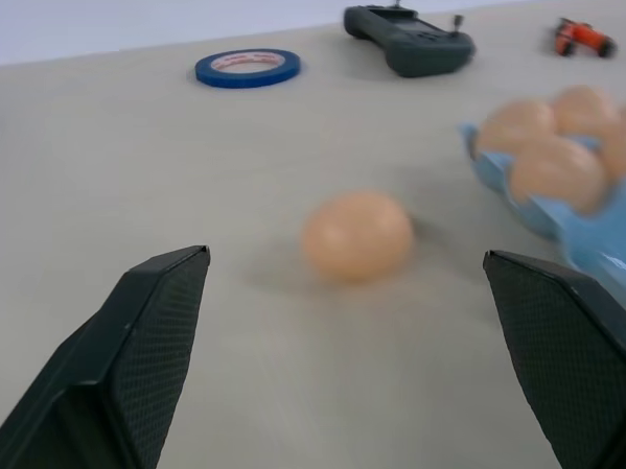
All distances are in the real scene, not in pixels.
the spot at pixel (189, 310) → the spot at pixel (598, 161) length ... 20.5 centimetres
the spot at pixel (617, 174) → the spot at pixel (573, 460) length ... 17.6 centimetres
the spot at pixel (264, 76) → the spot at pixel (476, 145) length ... 26.7 centimetres
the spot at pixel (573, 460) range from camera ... 6.7 centimetres
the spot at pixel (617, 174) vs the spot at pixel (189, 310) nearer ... the spot at pixel (189, 310)
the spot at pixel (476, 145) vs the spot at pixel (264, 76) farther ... the spot at pixel (264, 76)
